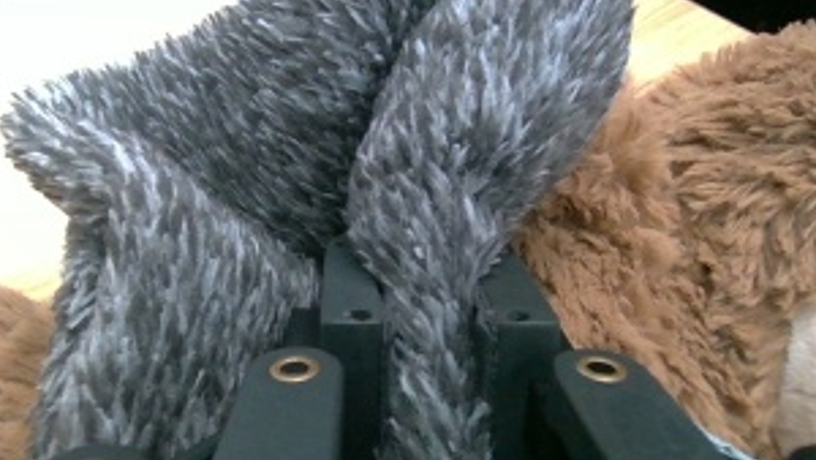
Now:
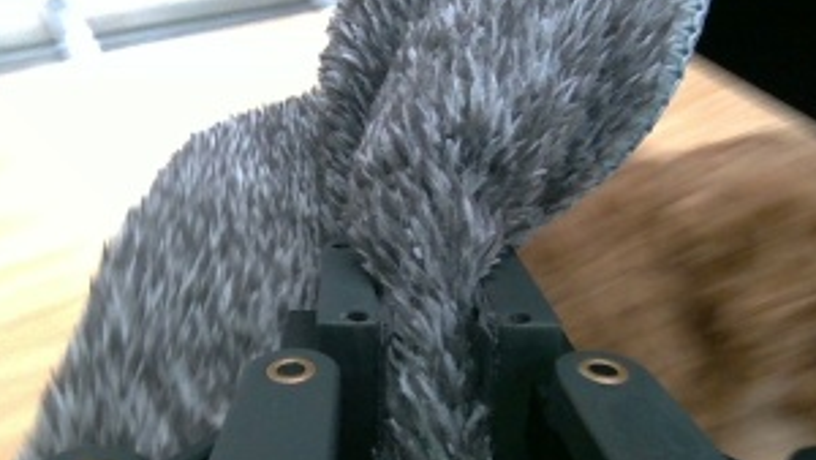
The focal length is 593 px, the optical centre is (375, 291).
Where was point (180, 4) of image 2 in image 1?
out of view
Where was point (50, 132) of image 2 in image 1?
out of view
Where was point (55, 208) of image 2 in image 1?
out of view
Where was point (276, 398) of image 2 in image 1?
on the gripper
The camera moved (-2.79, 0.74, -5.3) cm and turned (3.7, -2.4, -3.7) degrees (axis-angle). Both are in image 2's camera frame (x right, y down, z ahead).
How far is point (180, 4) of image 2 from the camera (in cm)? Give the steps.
In image 1: out of view, so can't triangulate
Depth by eye ≈ 172.1 cm
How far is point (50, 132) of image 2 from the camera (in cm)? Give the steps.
In image 1: out of view, so can't triangulate
Depth by eye ≈ 34.1 cm
